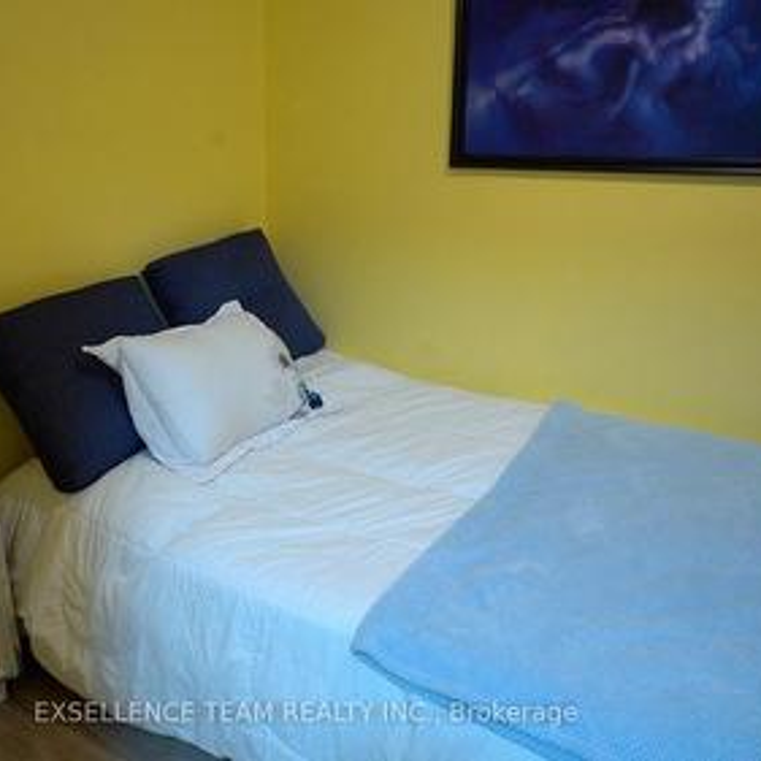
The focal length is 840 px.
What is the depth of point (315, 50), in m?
2.71
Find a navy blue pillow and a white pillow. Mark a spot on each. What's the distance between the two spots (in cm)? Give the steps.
Navy blue pillow: at (69, 375), depth ≈ 200.8 cm
White pillow: at (204, 388), depth ≈ 205.8 cm
Offset in the image plane ≈ 31.9 cm
Depth offset = 205.8 − 200.8 = 5.0 cm
Straight-line distance = √(offset in the image plane² + depth offset²) = √(31.9² + 5.0²) = 32.3 cm
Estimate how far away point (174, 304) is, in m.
2.42
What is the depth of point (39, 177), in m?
2.18
